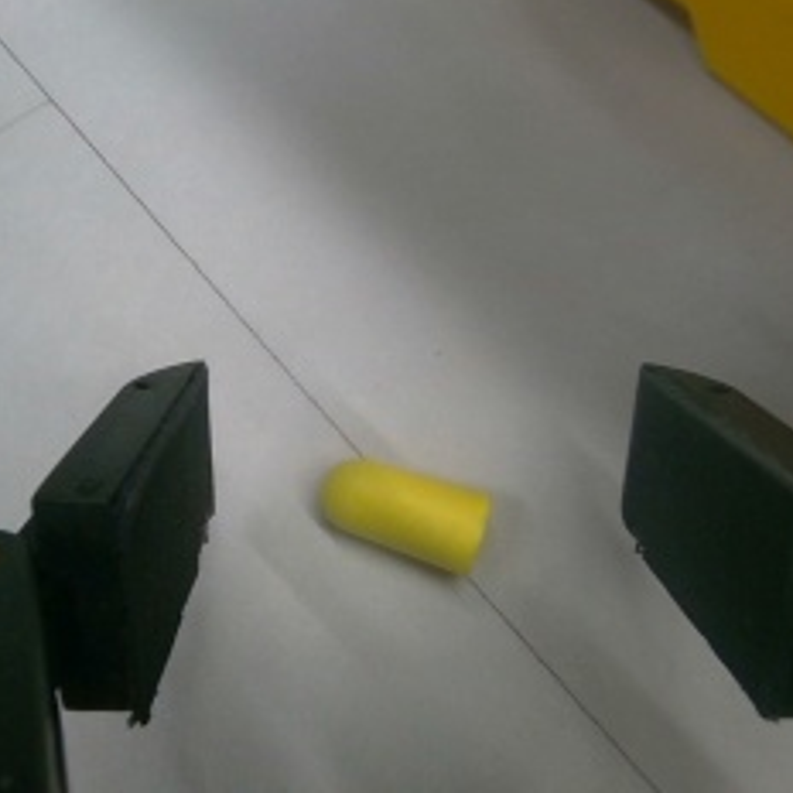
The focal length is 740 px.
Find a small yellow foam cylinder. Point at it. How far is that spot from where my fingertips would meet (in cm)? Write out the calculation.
Where the fingertips would meet: pixel (412, 439), depth ≈ 11.2 cm
Small yellow foam cylinder: pixel (401, 511), depth ≈ 10.6 cm
Forward = object depth - fingertip depth = 10.6 - 11.2 = -0.6 cm
Right of the fingertips ≈ -0.2 cm
Down from the fingertips ≈ 1.0 cm
Distance = √(forward² + right² + down²) = √((-0.6)² + (-0.2)² + 1.0²) = 1.2 cm
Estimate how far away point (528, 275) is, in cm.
13.1
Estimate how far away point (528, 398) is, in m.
0.123
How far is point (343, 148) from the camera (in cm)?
14.1
